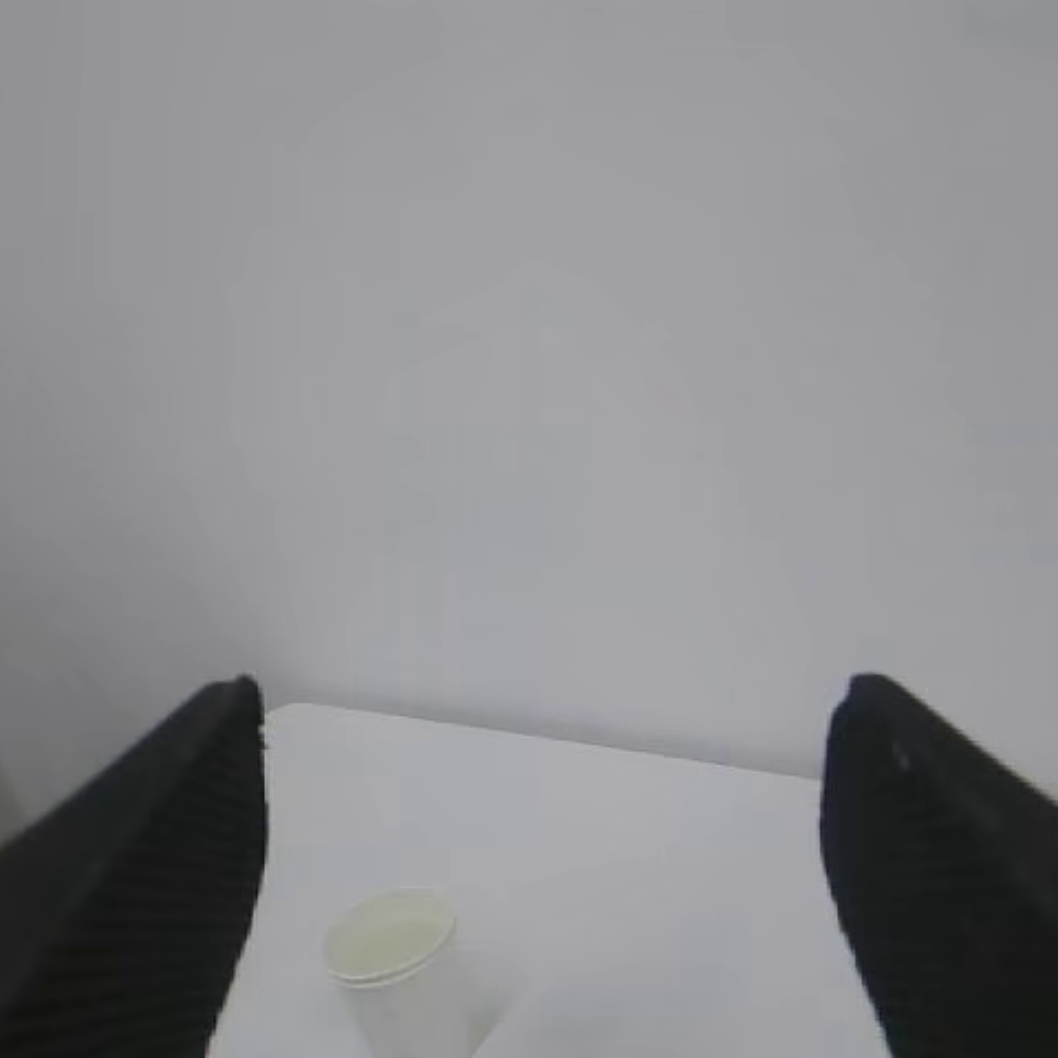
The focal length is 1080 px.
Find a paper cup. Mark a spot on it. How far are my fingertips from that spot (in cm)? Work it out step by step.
Where the fingertips would meet: pixel (534, 715), depth ~ 12.1 cm
Paper cup: pixel (391, 953), depth ~ 54.9 cm
Ahead = object depth - fingertip depth = 54.9 - 12.1 = 42.8 cm
Right of the fingertips ~ -7.7 cm
Down from the fingertips ~ 20.9 cm
Total distance = sqrt(ahead**2 + right**2 + down**2) = sqrt(42.8**2 + (-7.7)**2 + 20.9**2) = 48.2 cm
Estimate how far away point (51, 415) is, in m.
1.012
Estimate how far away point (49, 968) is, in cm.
7.1
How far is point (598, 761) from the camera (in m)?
0.815
